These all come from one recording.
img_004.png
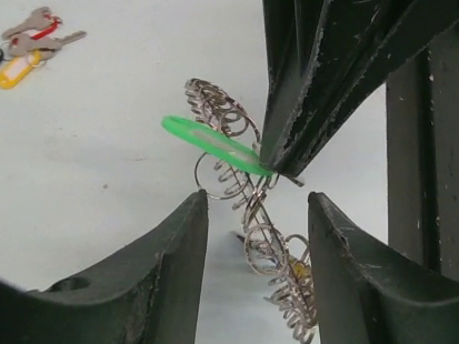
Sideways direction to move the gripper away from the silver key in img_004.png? right
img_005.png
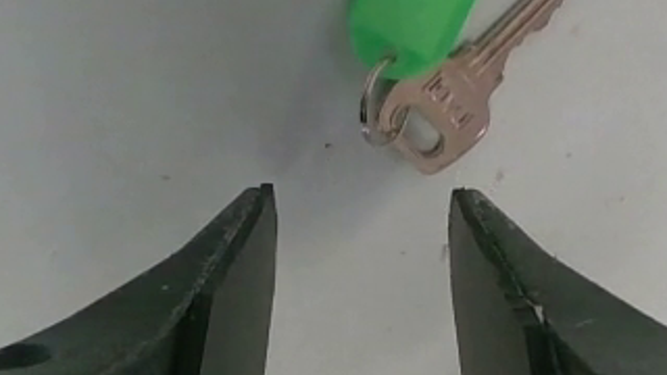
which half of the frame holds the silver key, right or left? right
